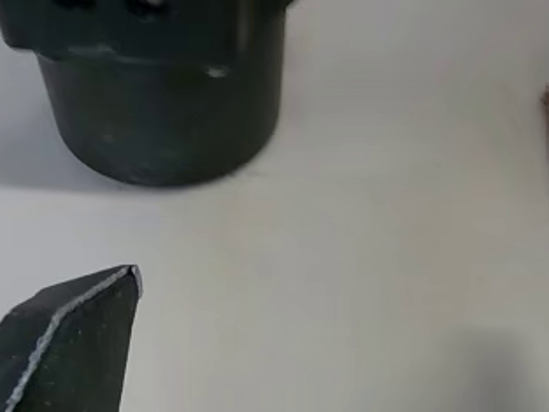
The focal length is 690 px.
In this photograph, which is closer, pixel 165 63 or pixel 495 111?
pixel 165 63

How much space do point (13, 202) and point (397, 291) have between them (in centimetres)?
7.3

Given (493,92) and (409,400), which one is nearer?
(409,400)

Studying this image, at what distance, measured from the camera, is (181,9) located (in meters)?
0.093

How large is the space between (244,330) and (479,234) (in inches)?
1.93

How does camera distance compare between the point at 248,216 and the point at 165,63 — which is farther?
the point at 248,216

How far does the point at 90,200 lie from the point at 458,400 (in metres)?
0.076

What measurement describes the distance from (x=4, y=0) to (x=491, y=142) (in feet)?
0.324

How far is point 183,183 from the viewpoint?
0.441 feet

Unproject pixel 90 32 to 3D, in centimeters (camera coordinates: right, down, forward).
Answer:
(-2.5, -2.3, 9.6)

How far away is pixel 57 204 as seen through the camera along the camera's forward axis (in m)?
0.133

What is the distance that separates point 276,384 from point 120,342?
0.031 metres

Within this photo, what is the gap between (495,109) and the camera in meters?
0.154

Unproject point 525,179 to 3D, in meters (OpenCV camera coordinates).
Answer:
(0.052, -0.006, 0.141)

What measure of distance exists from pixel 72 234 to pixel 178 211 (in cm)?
1.9

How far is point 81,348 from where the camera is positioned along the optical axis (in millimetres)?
77

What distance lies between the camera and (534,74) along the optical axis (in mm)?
162

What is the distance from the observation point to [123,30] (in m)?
0.096

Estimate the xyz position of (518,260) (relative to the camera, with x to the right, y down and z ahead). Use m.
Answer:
(0.046, 0.010, 0.128)

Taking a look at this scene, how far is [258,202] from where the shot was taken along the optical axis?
0.136 metres

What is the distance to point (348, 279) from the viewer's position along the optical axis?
124mm
